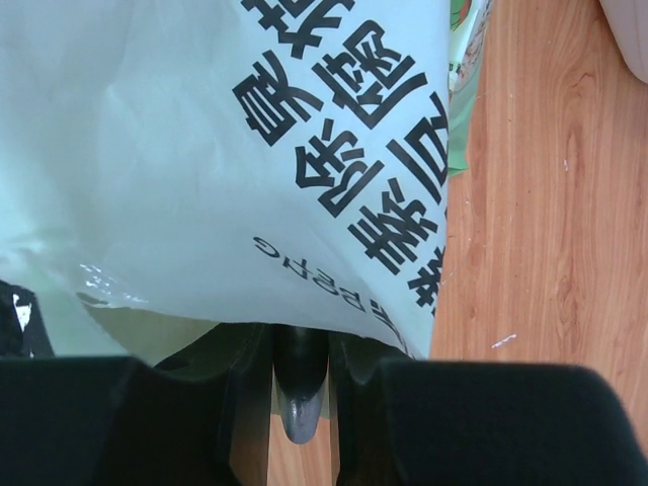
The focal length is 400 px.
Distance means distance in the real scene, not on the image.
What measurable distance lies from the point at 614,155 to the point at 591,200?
0.043 meters

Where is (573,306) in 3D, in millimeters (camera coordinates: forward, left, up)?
(359, -232, -61)

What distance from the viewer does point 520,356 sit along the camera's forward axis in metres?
0.351

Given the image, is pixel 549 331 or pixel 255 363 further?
pixel 549 331

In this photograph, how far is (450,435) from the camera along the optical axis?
0.031 metres

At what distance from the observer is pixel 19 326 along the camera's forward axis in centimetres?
22.3

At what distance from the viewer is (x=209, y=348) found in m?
0.083

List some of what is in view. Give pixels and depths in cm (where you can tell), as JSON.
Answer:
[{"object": "bag", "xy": [204, 152]}, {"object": "grey metal scoop handle", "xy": [301, 400], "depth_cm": 10.9}]

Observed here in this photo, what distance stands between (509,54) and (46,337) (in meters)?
0.359

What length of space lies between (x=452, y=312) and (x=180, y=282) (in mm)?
263

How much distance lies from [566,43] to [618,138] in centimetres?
9.9

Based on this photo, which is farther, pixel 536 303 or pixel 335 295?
pixel 536 303

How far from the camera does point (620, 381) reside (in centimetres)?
40.3

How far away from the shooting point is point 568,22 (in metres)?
0.293

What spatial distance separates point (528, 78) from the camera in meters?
0.293

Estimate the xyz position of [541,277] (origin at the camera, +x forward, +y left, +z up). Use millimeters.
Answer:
(339, -191, -33)

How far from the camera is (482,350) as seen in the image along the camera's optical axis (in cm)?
33.6

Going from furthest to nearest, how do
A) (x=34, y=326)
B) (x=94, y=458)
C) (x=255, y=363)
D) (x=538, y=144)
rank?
(x=538, y=144)
(x=34, y=326)
(x=255, y=363)
(x=94, y=458)
